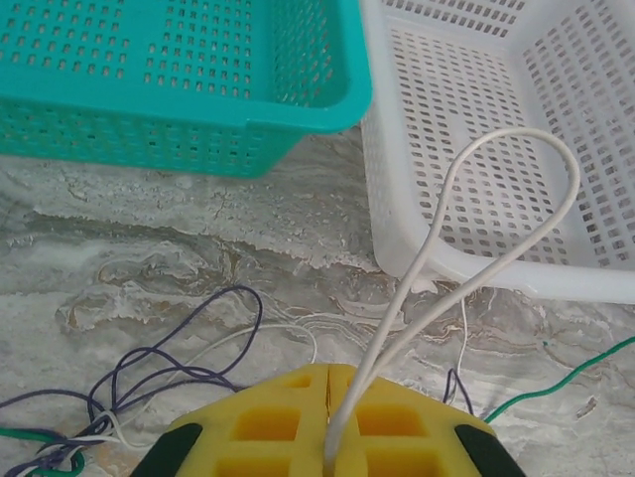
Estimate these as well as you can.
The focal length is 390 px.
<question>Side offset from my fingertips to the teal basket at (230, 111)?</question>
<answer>Left 0.041 meters</answer>
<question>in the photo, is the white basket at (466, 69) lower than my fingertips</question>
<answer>No</answer>
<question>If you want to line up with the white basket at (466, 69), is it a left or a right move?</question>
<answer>Right</answer>
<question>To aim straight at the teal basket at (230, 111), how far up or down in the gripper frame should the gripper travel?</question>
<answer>Up 0.050 meters</answer>
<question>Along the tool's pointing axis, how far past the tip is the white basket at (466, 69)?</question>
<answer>0.360 meters</answer>
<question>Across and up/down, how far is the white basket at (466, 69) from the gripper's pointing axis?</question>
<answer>Right 0.141 meters, up 0.058 meters</answer>
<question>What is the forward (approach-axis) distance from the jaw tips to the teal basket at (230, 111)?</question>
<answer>0.100 meters</answer>
